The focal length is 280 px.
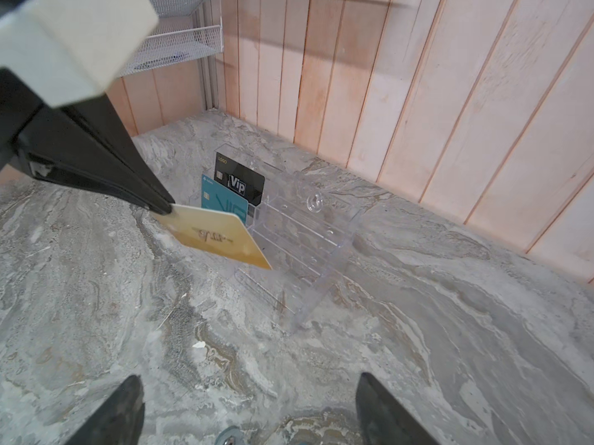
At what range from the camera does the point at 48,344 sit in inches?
9.79

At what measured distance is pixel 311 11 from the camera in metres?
0.504

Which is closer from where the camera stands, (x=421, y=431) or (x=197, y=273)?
(x=421, y=431)

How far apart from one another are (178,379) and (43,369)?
0.442 feet

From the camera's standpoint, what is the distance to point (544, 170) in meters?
0.407

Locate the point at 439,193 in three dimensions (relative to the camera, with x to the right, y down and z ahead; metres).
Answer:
(0.218, -0.042, 0.494)

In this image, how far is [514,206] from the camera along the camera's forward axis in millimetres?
439

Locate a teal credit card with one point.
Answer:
(226, 204)

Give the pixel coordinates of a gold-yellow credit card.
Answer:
(217, 239)

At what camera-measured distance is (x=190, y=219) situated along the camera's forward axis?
0.533 ft

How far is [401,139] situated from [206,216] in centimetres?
42.1

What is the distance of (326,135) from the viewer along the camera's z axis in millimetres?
584

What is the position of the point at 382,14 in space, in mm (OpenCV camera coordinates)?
(118, -284, 443)

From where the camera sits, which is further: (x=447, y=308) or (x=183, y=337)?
(x=447, y=308)

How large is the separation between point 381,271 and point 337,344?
11.5cm

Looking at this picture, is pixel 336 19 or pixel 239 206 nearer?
pixel 239 206

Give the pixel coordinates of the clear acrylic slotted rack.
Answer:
[300,234]

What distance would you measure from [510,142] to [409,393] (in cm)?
32.5

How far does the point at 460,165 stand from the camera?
45.9 cm

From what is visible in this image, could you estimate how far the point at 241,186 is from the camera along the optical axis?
348 millimetres
